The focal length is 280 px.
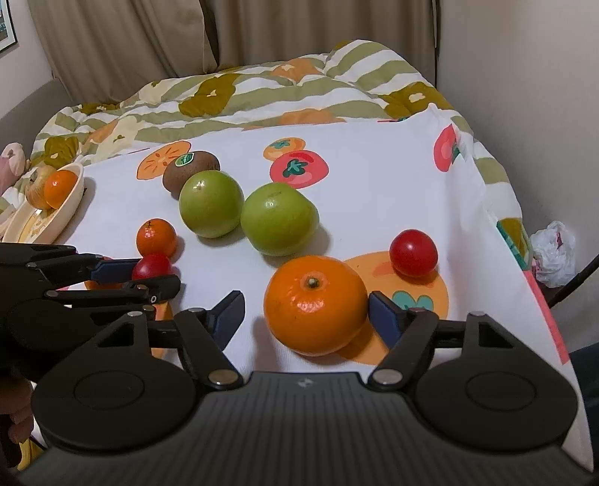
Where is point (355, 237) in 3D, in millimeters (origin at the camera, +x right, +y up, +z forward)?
(40, -5, 213)

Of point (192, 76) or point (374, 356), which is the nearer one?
point (374, 356)

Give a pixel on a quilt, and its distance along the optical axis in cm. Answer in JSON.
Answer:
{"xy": [225, 94], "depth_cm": 83.7}

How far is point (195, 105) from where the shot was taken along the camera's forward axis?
879mm

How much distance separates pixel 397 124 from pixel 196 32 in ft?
3.62

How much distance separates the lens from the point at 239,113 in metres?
0.77

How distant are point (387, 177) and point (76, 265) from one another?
27.6 cm

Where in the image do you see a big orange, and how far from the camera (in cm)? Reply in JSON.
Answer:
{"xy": [315, 305], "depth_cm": 13.3}

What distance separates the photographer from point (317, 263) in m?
0.15

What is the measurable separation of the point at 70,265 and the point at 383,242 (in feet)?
0.78

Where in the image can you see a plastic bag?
(553, 254)

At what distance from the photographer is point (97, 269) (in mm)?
166

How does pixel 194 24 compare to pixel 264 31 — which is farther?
pixel 264 31

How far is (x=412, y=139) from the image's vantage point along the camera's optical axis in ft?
0.95

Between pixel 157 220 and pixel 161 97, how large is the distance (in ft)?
3.88

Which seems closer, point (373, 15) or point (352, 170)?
point (352, 170)

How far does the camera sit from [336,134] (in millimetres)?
314

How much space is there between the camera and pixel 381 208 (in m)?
0.23

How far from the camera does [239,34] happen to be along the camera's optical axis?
3.452 ft

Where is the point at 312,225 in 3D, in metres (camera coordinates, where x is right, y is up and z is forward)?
(0.006, 0.004, 0.188)
